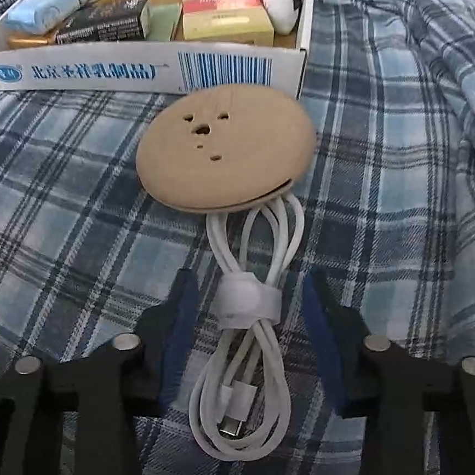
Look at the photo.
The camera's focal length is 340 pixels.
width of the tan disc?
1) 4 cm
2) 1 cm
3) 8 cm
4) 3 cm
3)
